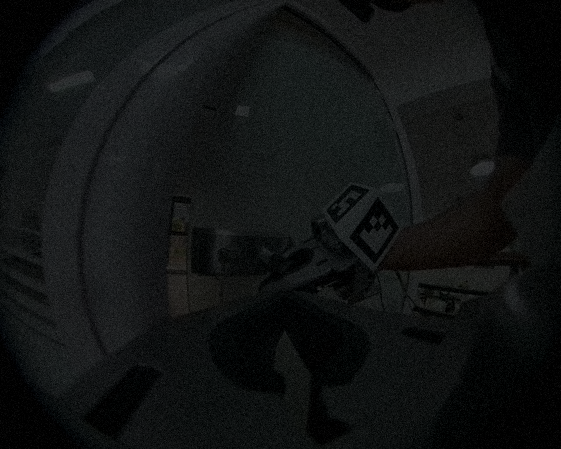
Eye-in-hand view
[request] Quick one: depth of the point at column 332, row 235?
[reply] roughly 14.8 cm
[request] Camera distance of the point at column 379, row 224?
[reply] roughly 11.6 cm
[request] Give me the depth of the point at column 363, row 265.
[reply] roughly 11.6 cm
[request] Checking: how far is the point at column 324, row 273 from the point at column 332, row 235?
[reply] roughly 4.4 cm
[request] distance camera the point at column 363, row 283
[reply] roughly 12.7 cm
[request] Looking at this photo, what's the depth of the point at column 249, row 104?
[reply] roughly 36.9 cm
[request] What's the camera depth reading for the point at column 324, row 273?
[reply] roughly 13.1 cm
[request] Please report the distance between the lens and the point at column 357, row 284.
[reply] roughly 12.5 cm
